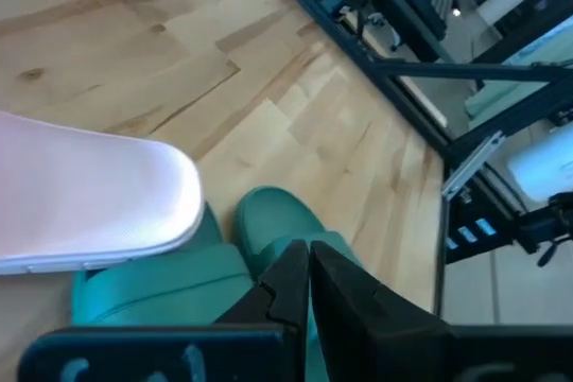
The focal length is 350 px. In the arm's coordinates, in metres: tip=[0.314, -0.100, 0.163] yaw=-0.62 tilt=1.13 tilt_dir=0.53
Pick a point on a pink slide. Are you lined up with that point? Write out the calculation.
Pink slide: at (64, 200)
Spot straight below the gripper: (123, 343)
Error right in the picture: about -0.063 m
Error up in the picture: about 0.059 m
Picture right, in the arm's axes = (cos(yaw), sin(yaw)) = (cos(-0.62), sin(-0.62)) = (0.814, -0.581)
Picture up, in the arm's axes = (-sin(yaw), cos(yaw)) = (0.581, 0.814)
Move = error right * picture right + error up * picture up = -0.063 * (0.814, -0.581) + 0.059 * (0.581, 0.814) = (-0.017, 0.085) m
Goal = tip + move = (0.314, -0.100) + (-0.017, 0.085) = (0.297, -0.015) m
Length of the move = sqrt((-0.017)^2 + 0.085^2) = 0.087 m
Lined up (within 0.02 m)? 0.087 >= 0.02, so no
